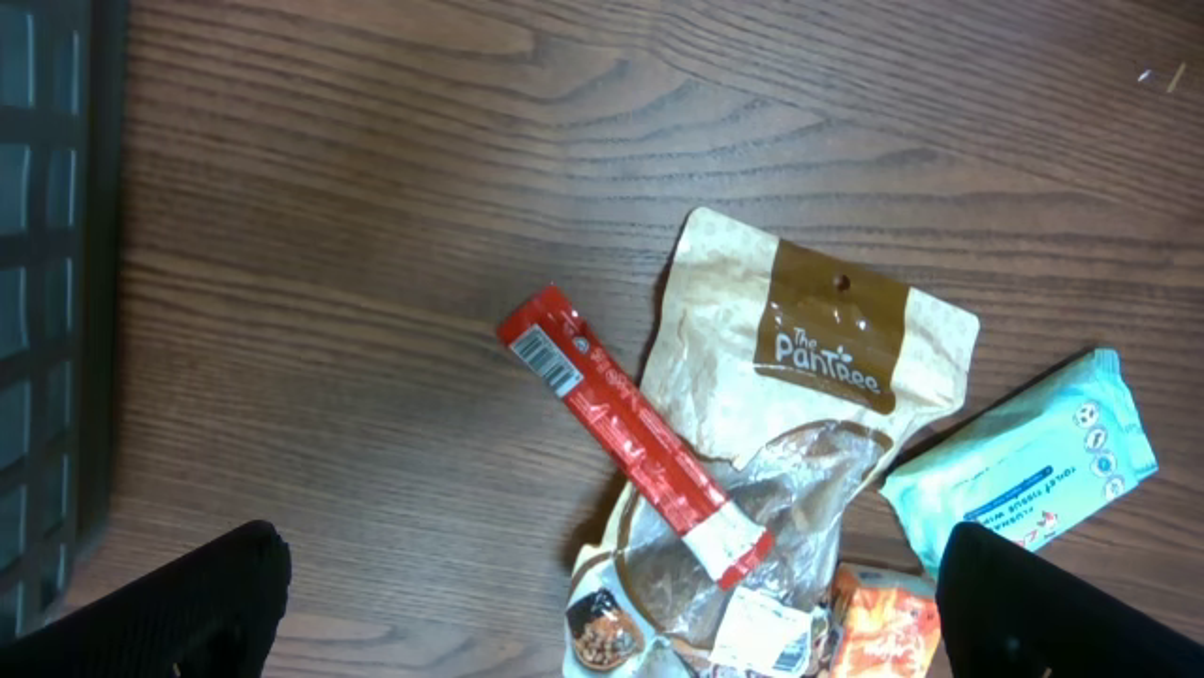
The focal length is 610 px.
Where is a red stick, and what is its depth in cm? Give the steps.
Pixel: (631, 443)
Edges: (521, 305), (754, 569)
Apparent size = √((754 - 521)² + (569 - 305)²) = 352 px
Actual size ≈ 15.9 cm
Depth = focal length × actual size / apparent size = 610 × 15.9 / 352 = 27.6 cm
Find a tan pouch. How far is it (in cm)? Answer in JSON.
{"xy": [826, 368], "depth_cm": 26.6}
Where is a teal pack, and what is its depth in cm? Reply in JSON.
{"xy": [1033, 462], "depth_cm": 29.3}
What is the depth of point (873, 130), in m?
0.270
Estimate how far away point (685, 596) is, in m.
0.278
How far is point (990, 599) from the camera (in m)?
0.078
